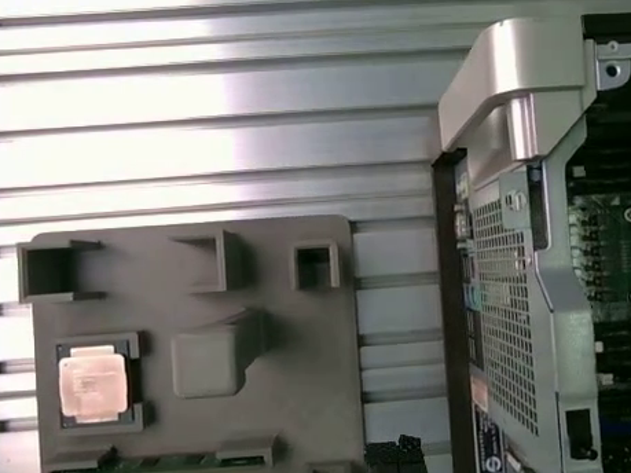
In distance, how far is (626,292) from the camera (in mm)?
350

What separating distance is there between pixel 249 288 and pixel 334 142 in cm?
11.7

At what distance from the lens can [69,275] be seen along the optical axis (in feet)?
1.261

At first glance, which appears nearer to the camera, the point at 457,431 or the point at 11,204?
the point at 457,431

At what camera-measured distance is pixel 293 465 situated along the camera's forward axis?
369mm

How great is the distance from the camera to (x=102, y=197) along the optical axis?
1.290 feet

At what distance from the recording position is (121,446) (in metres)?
0.375

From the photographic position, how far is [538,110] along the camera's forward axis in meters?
0.214

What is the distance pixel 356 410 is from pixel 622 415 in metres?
0.178

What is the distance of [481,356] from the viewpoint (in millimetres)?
320

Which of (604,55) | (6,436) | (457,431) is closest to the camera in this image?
(604,55)

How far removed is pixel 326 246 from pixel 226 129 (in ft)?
0.388

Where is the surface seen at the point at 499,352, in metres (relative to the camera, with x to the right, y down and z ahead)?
(0.099, 0.062, 0.284)

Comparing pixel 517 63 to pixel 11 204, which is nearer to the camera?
pixel 517 63

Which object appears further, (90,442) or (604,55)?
(90,442)

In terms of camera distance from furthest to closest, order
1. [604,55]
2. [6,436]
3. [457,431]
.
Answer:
1. [6,436]
2. [457,431]
3. [604,55]

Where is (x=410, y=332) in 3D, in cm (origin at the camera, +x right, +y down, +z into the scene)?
(6.7, 6.7, 37.7)

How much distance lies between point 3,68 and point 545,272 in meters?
0.386

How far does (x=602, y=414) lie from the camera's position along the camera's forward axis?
13.54 inches

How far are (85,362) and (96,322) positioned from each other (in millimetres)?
29

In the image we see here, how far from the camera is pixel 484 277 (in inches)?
12.07

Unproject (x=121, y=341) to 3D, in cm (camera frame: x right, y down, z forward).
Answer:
(-12.7, 6.9, 36.8)

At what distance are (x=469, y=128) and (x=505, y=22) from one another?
0.221 feet
